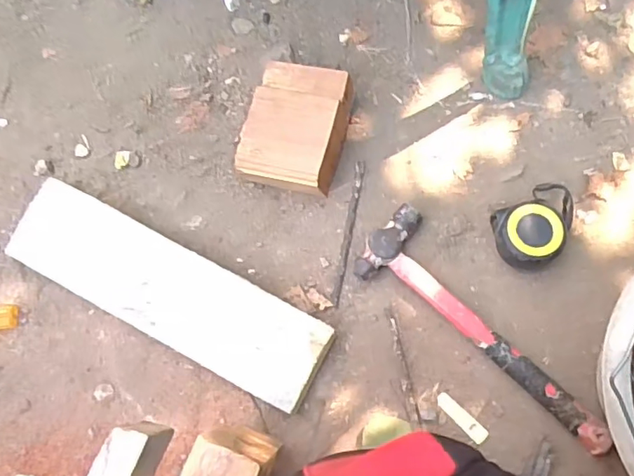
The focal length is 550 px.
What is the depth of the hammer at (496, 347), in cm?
57.3
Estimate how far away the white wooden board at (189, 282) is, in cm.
58.4
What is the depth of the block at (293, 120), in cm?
62.0
